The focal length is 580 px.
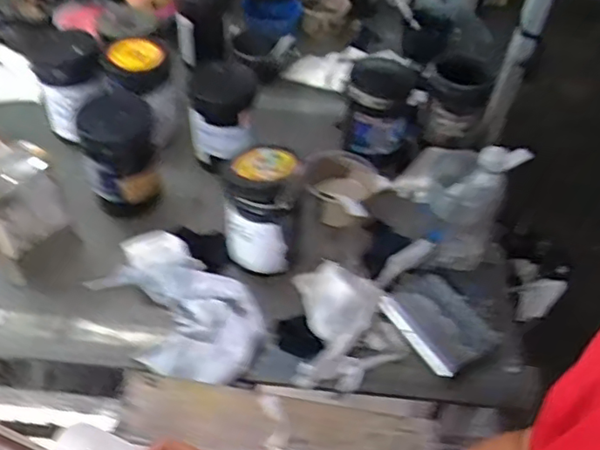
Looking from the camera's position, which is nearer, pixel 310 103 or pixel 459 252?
pixel 459 252

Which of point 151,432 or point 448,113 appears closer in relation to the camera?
point 151,432

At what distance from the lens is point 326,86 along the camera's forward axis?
1.139 metres

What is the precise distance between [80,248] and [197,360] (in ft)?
0.870

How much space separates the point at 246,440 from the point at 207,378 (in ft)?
0.413

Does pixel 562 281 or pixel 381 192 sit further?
pixel 562 281

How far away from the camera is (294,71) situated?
3.731 feet

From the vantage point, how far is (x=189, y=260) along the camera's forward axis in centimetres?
81.9

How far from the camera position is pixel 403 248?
34.01 inches

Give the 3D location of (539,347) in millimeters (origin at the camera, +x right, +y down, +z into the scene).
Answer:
(583, 298, 1410)

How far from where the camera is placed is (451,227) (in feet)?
2.884

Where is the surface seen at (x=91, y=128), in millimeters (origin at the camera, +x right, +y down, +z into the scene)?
(-283, -130, 784)

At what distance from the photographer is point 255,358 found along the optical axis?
29.75 inches

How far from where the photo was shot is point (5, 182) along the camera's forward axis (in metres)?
0.721

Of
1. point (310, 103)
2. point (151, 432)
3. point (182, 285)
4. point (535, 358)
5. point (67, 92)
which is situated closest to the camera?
point (151, 432)

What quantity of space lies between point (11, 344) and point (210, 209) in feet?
1.111

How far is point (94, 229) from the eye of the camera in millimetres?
887

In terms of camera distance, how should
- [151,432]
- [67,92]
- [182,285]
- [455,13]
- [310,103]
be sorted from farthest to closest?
[455,13]
[310,103]
[67,92]
[182,285]
[151,432]

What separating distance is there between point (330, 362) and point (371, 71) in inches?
17.95

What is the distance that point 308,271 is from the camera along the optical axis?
837mm

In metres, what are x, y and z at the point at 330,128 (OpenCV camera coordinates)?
(0.056, -0.179, 1.078)

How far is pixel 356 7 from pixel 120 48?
0.592 meters

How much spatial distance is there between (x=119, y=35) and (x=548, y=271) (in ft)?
3.536
